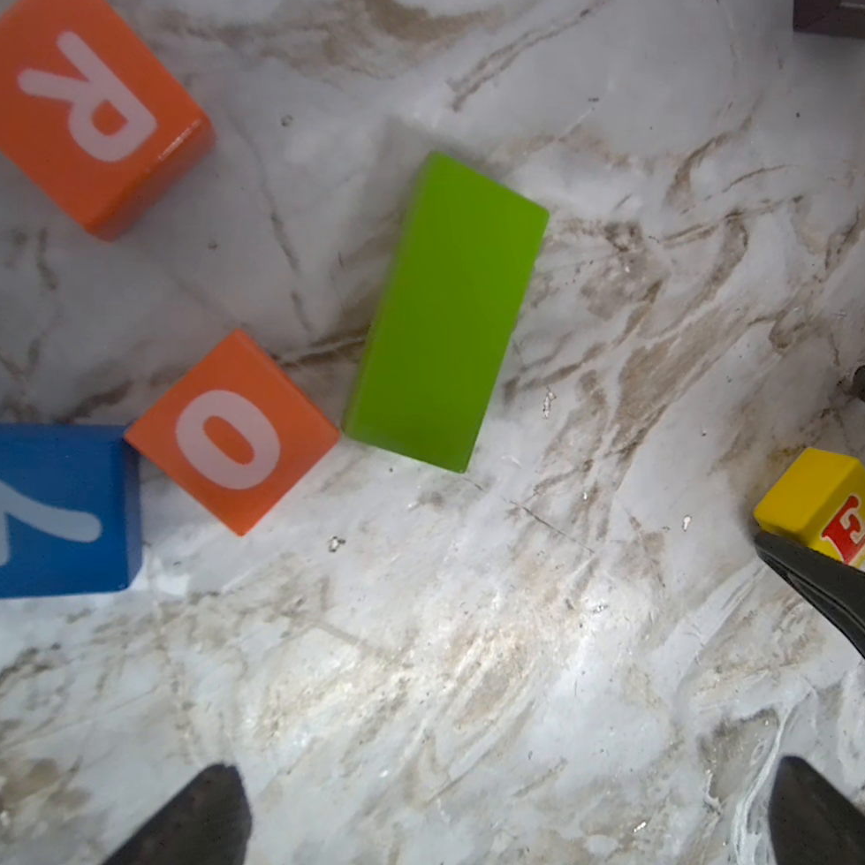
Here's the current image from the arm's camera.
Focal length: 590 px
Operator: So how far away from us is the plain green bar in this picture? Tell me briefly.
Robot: The camera is 5.1 inches from the plain green bar.
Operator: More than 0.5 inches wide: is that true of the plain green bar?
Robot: yes
